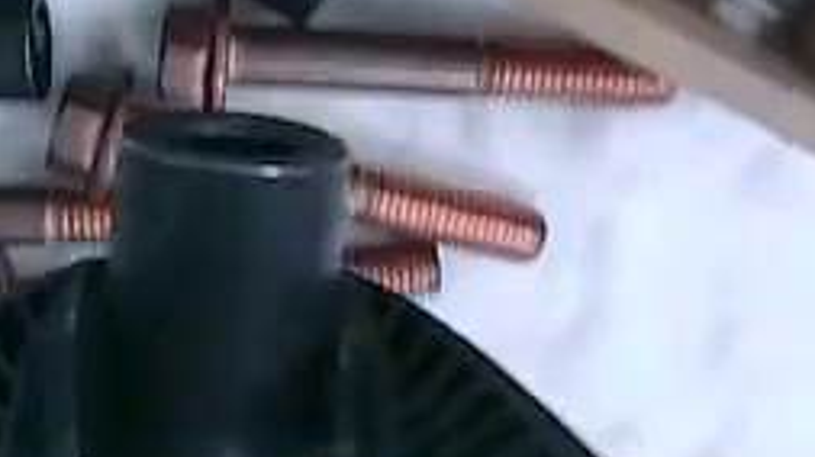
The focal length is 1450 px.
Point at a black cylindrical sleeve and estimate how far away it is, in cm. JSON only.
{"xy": [217, 413], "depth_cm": 12.2}
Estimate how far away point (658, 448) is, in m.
0.234
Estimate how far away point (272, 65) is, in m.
0.206
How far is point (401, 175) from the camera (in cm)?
21.5
